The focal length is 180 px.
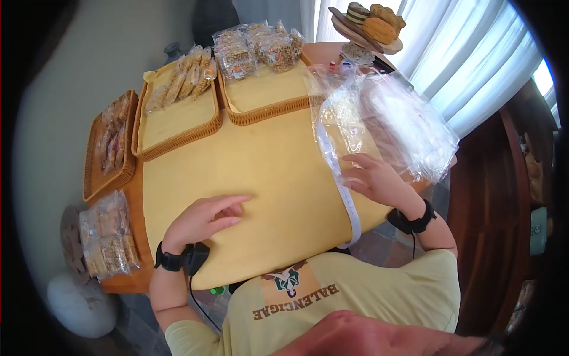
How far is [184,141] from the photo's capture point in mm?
361

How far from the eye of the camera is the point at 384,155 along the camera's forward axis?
14.94 inches

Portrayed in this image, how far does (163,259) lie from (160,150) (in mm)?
256

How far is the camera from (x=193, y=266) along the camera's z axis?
25.3cm

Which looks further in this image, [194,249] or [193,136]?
[193,136]

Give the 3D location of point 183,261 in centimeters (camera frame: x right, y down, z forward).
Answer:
(-17.8, 14.9, 24.2)

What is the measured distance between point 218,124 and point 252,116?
0.264ft

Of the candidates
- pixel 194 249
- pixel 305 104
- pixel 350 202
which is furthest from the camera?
pixel 305 104

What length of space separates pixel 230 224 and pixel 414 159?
0.44 m

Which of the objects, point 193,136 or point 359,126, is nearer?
point 193,136

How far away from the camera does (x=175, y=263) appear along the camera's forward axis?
0.22m

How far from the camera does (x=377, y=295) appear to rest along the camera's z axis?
18.1 centimetres

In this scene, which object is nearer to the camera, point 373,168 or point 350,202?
point 373,168

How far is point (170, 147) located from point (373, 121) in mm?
495

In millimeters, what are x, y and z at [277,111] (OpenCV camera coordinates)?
(-25, -139, 389)

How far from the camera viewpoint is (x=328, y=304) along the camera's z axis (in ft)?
0.62

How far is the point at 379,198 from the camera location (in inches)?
11.04

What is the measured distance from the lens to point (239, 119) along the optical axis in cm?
37.0

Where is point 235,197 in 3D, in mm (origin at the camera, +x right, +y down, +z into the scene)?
(-85, 39, 278)

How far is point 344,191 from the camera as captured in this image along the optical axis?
352 mm

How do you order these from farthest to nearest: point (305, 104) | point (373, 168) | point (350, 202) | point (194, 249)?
point (305, 104) → point (350, 202) → point (373, 168) → point (194, 249)

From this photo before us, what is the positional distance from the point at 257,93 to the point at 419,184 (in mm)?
456

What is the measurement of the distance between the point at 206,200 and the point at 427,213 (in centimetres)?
37.1
